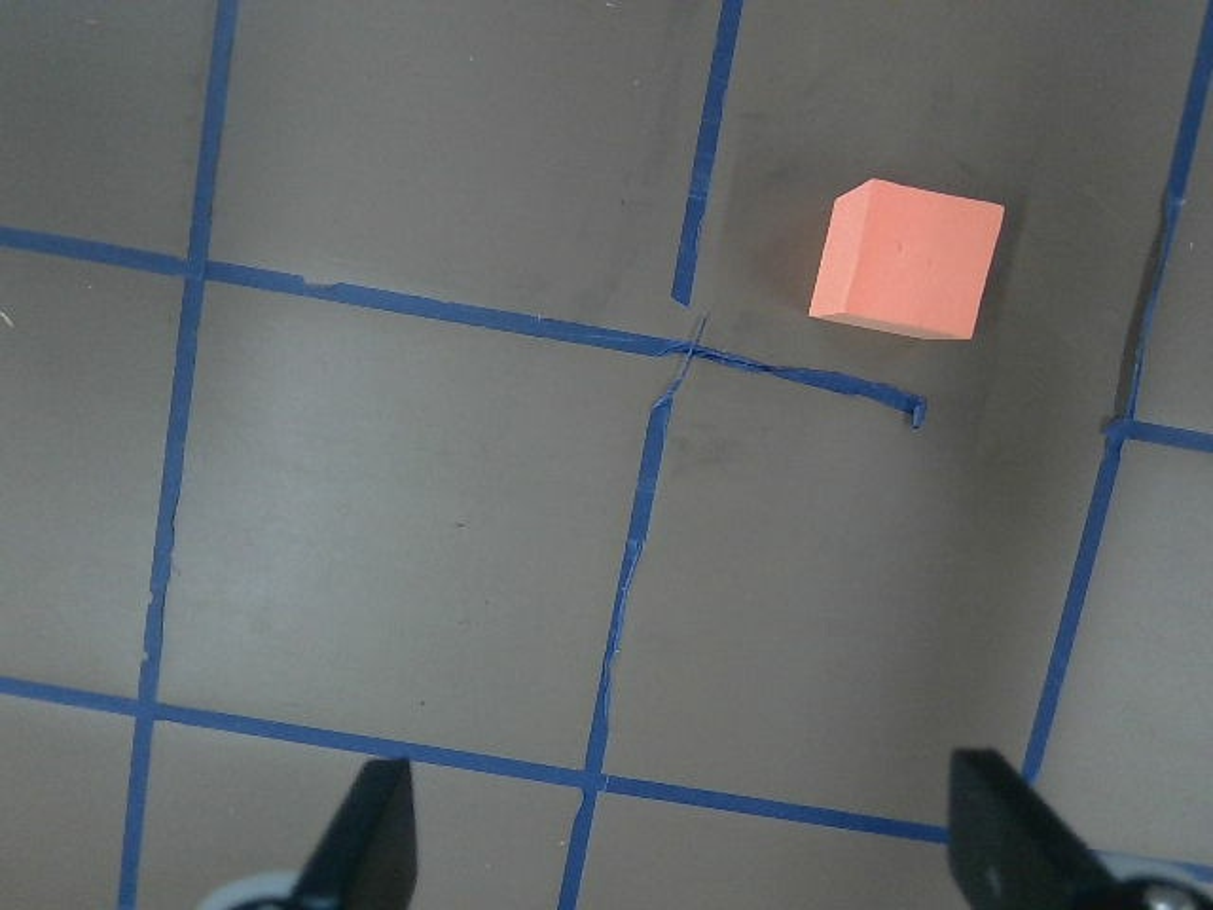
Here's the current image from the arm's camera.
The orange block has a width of 8 cm.
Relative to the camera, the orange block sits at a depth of 39 cm.
